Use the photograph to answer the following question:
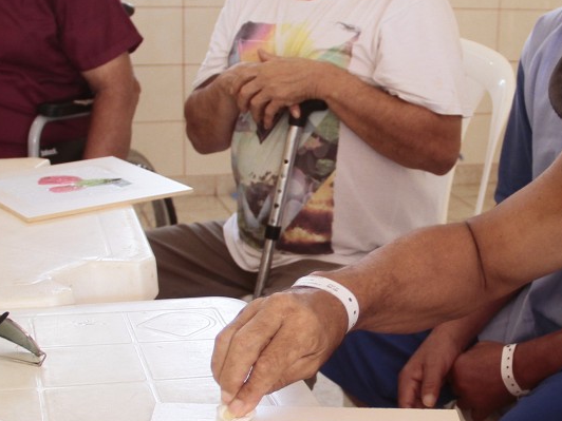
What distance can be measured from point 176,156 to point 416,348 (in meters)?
2.63

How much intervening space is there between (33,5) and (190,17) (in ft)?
5.44

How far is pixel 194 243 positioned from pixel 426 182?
0.52m

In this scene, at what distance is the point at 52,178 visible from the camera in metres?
1.84

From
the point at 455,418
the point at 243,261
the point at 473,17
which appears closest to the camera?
the point at 455,418

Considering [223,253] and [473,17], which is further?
[473,17]

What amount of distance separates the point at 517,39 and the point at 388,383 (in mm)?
2944

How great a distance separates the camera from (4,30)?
264 centimetres

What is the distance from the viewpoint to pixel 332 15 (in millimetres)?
2230

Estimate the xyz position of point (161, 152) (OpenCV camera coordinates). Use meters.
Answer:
(-0.47, -0.23, 4.44)

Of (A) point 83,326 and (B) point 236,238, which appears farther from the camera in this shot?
(B) point 236,238

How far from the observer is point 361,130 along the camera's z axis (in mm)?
2107

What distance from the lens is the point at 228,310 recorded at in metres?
1.33

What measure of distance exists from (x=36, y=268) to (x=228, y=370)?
0.44 meters

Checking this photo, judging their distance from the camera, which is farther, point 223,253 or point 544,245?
point 223,253

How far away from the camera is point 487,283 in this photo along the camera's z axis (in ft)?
4.95

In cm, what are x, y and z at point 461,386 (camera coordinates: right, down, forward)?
(30, 29, 180)

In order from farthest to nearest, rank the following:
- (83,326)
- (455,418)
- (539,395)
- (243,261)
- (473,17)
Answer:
(473,17) > (243,261) > (539,395) > (83,326) > (455,418)

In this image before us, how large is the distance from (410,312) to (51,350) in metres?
0.48

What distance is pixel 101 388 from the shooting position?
112cm

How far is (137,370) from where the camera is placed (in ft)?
3.81

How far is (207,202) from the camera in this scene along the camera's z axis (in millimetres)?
4506

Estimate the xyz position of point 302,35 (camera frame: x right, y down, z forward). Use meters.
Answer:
(0.05, -0.36, 2.25)
